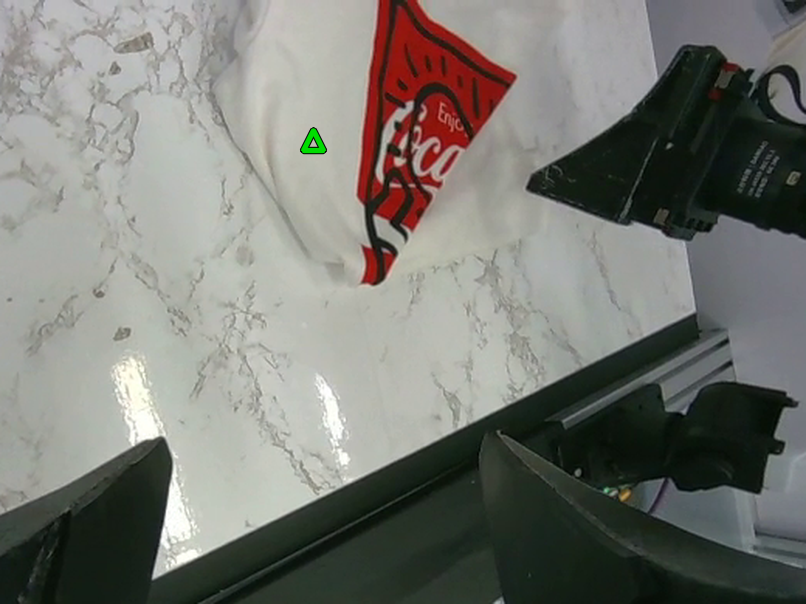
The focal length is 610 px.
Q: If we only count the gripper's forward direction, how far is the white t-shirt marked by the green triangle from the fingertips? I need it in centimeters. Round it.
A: 28 cm
